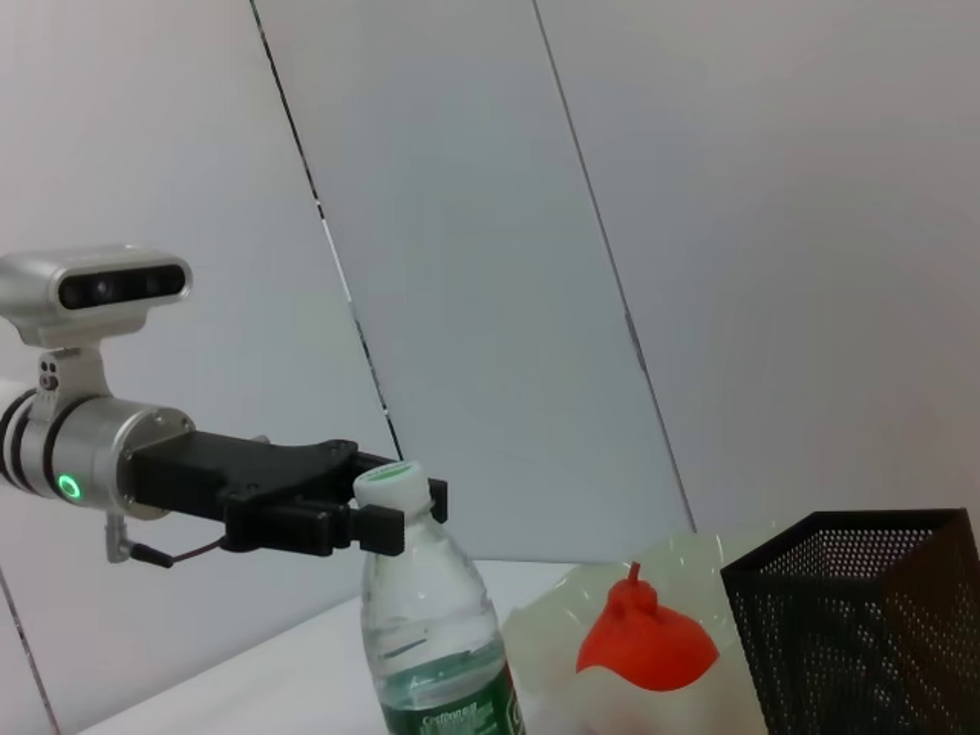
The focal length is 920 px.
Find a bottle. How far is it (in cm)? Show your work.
Location: (434, 643)
Edges: (361, 623), (486, 591)
Span in the image = √((486 − 361)² + (623 − 591)²) = 129 px
True span ≈ 5.9 cm
Distance = focal length × true span / span in the image = 920 × 5.9 / 129 = 42.1 cm
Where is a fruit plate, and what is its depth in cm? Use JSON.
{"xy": [545, 631], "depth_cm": 58.1}
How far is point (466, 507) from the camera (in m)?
0.975
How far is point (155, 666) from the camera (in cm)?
88.3
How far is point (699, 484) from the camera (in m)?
0.715
